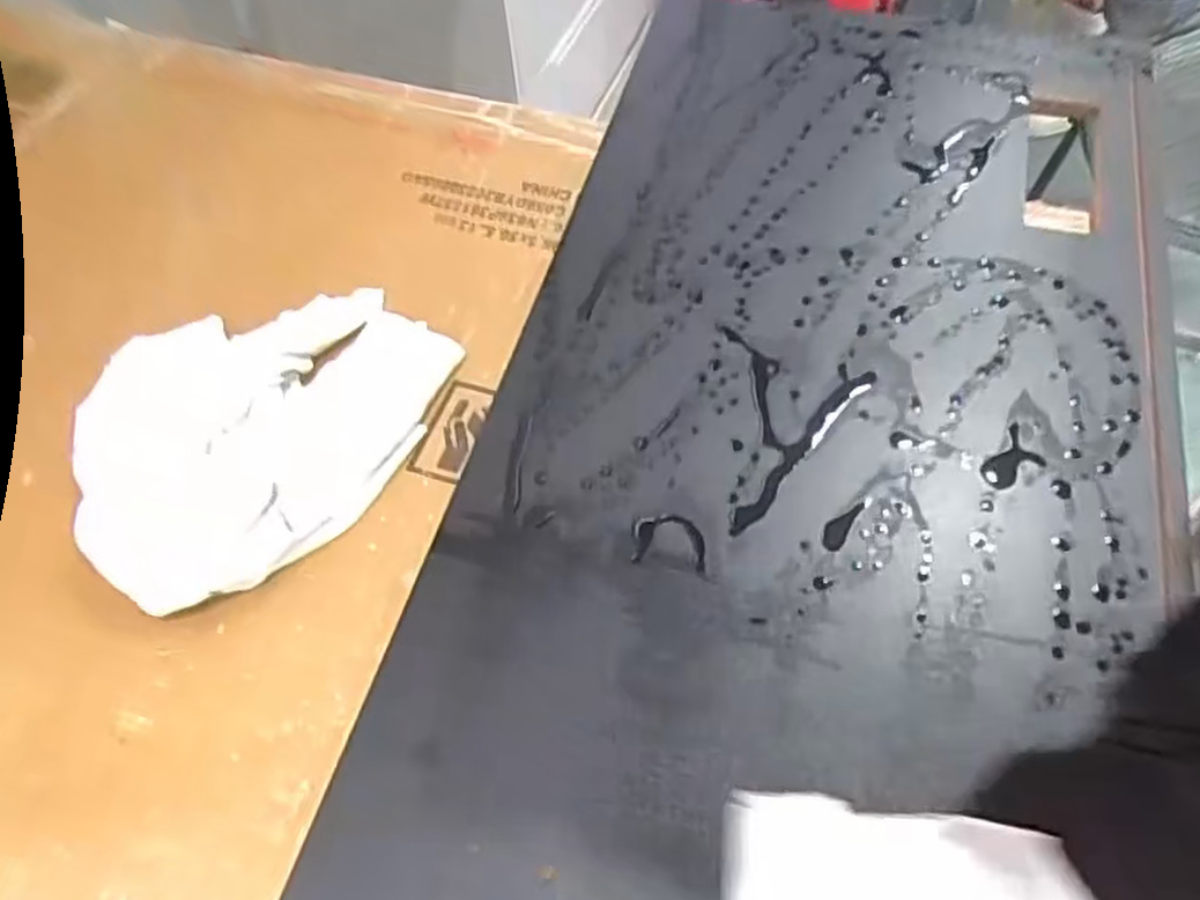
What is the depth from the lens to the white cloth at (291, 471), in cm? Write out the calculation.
Edges: (72, 476), (465, 352)
True size parallel to the image plane ~ 23.0 cm
Size in the image = sqrt((465 - 72)**2 + (476 - 352)**2) = 412 px
Focal length ~ 850 px
Distance from the camera = focal length * true size / size in the image = 850 * 23.0 / 412 = 47.5 cm
